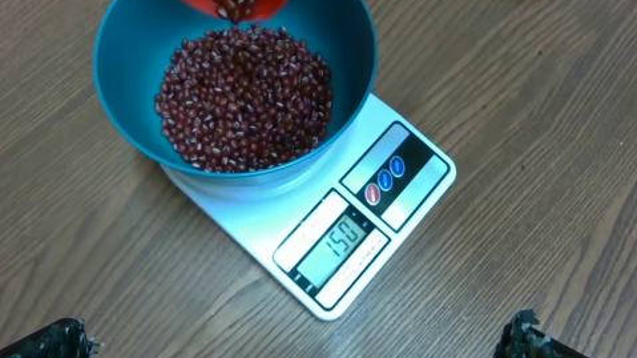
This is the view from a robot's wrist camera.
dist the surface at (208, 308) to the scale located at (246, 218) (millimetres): 69
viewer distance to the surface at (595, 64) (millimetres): 382
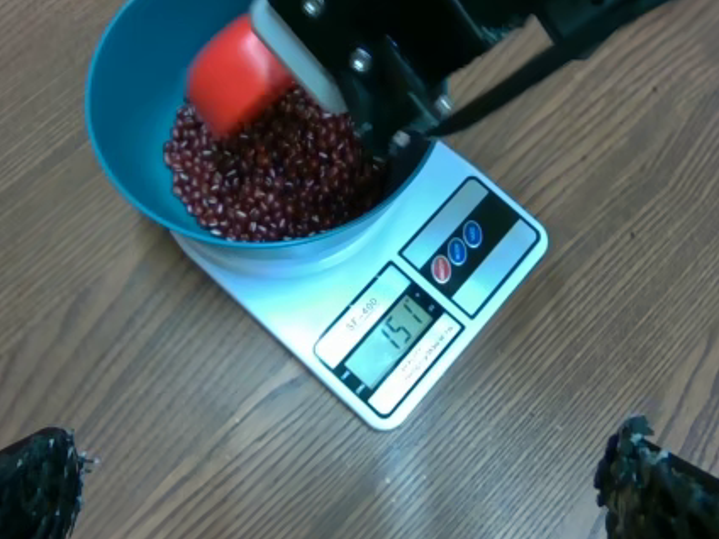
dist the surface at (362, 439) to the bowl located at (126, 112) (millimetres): 211
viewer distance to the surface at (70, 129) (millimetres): 361
